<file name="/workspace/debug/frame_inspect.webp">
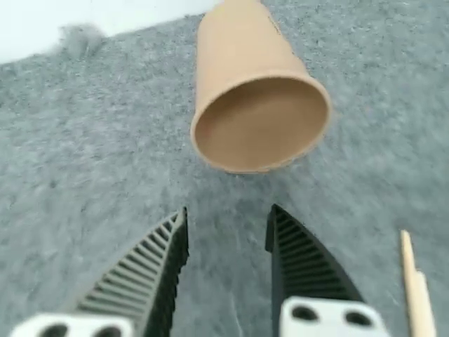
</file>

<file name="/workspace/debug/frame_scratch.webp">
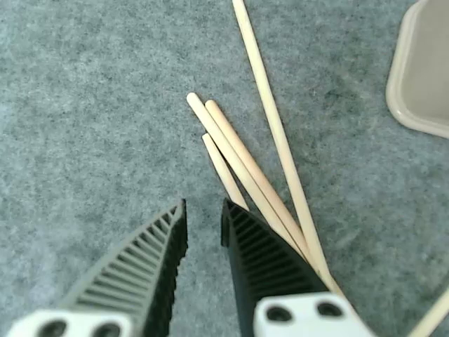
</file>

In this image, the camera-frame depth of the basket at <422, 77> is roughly 162mm.
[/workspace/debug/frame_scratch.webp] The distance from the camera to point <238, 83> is 165mm.
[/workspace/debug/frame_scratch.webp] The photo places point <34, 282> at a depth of 150mm.
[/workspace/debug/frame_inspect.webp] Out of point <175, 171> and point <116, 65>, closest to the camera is point <175, 171>.
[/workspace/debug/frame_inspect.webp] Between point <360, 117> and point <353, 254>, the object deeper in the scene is point <360, 117>.
